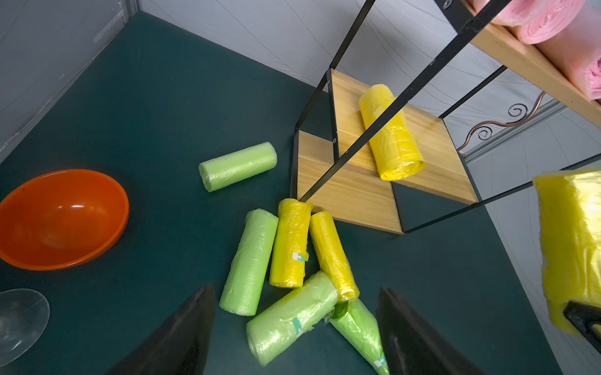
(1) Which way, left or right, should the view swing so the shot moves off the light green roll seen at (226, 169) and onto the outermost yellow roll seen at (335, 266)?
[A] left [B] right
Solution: [B] right
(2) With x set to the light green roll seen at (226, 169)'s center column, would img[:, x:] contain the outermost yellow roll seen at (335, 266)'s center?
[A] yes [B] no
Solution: [A] yes
